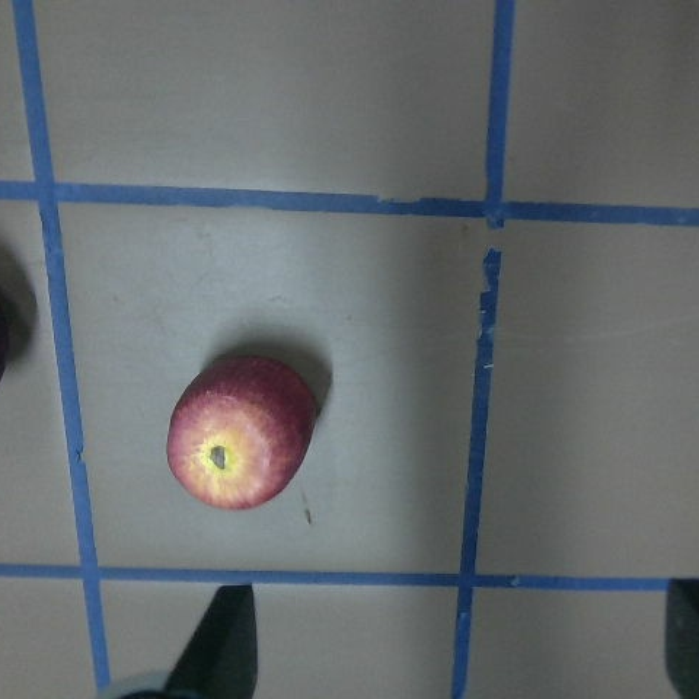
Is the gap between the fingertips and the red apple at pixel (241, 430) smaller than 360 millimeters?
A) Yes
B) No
A
